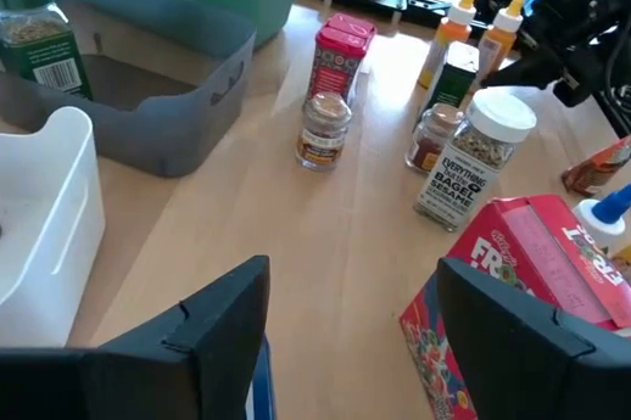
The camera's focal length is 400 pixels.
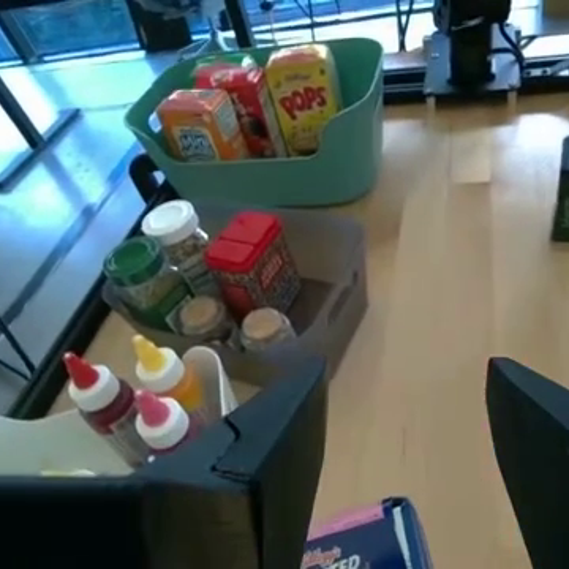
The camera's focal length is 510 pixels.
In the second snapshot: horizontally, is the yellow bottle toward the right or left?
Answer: Left.
